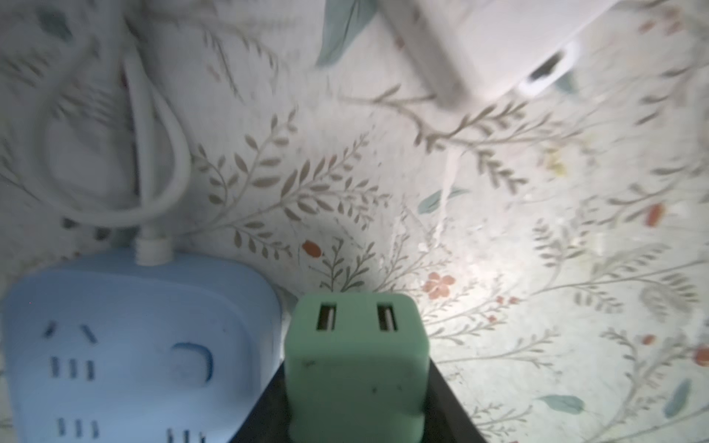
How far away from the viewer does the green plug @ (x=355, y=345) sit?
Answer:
About 67 millimeters from the camera.
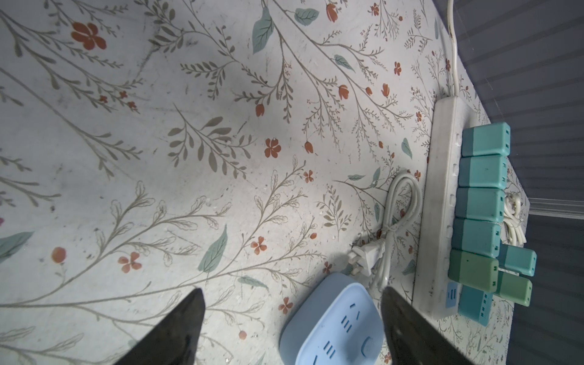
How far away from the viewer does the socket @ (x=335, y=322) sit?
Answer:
About 184 millimeters from the camera.
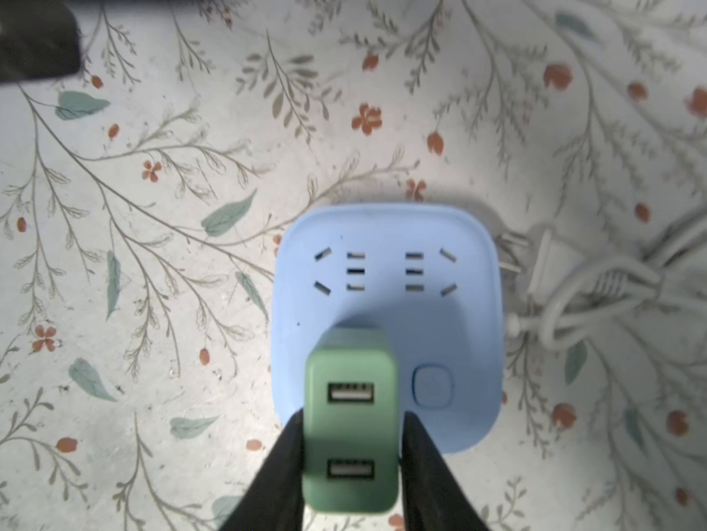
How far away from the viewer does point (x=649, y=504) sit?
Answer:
About 143 millimeters from the camera.
